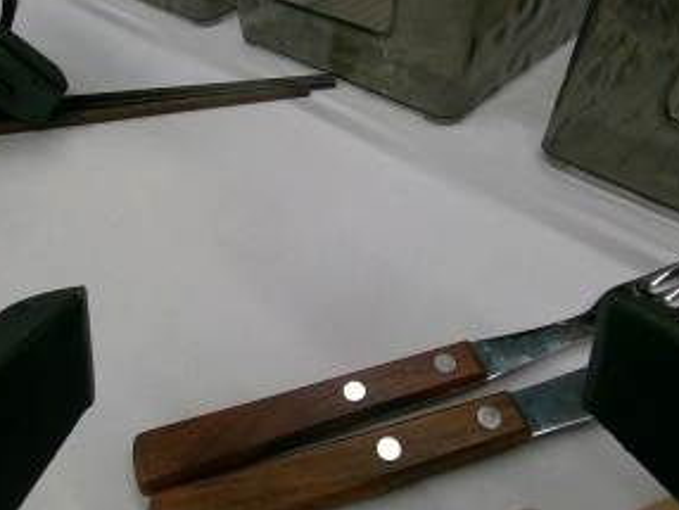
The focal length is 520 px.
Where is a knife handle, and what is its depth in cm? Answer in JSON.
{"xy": [188, 449], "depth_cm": 13.1}
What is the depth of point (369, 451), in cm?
12.8
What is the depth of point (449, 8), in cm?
19.6
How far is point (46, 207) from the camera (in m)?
0.22
